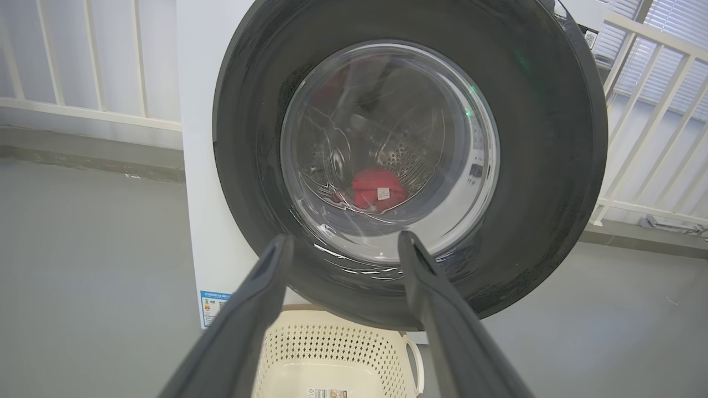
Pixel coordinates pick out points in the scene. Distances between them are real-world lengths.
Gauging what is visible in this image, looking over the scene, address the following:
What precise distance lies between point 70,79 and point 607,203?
226.4 cm

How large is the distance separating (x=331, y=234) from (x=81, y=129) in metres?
1.27

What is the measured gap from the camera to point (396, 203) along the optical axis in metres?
0.52

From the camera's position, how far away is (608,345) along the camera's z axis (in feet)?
2.34

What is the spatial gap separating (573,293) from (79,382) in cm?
132.9

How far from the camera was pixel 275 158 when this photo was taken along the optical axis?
0.39 metres

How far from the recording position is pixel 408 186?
1.660 feet

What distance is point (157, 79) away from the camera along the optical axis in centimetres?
94.6

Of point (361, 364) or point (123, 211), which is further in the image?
point (123, 211)

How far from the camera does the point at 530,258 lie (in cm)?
30.1

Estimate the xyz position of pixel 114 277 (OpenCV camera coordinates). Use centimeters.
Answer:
(-58.0, 20.5, 63.1)

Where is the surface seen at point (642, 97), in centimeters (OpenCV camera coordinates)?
(117.6, -39.2, 102.7)

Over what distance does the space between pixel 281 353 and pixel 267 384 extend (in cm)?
5.5

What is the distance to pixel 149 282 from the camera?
2.095 ft

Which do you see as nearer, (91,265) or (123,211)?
(91,265)

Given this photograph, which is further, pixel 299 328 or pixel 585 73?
pixel 299 328

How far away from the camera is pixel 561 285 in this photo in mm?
953

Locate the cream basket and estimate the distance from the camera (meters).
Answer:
(326, 353), 0.544 meters
